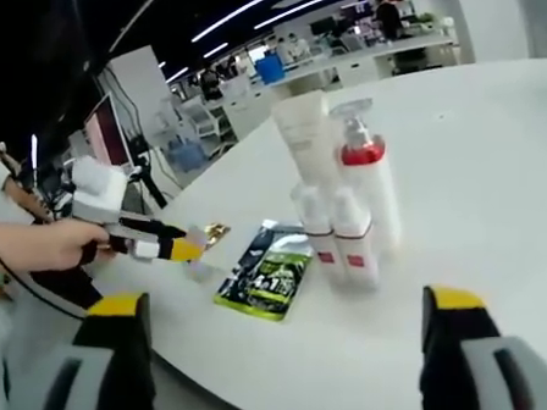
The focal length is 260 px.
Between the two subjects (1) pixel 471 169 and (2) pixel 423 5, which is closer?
(1) pixel 471 169

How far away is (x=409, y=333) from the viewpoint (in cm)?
18.0

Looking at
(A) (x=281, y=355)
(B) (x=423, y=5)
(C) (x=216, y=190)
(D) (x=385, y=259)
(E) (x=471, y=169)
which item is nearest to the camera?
(A) (x=281, y=355)

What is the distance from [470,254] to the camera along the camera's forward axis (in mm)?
203

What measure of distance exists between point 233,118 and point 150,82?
219.8cm

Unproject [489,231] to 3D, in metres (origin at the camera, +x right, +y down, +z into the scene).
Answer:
(0.236, 0.037, 0.208)

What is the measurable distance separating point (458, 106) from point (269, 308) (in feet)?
1.954

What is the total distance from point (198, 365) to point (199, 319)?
7.0cm

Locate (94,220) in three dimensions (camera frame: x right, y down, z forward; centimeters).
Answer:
(-21.4, 2.4, 25.3)

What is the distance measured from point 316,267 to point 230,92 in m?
3.174

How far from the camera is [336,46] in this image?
347.6cm

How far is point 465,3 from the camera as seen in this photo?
124.4 centimetres

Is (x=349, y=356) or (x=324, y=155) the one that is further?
(x=324, y=155)

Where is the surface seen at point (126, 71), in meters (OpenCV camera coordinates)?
(-2.654, -2.275, 3.522)

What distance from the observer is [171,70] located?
4.690 m

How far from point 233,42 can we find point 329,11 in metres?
2.220

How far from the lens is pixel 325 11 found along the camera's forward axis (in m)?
4.058

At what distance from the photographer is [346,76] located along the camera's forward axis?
2107mm

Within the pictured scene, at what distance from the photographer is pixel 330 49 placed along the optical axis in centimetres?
358.0

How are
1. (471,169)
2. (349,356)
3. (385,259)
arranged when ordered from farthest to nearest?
(471,169) > (385,259) > (349,356)

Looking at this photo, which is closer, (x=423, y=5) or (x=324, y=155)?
(x=324, y=155)

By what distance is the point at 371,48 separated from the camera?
8.244 ft

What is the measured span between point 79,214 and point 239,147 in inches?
27.58
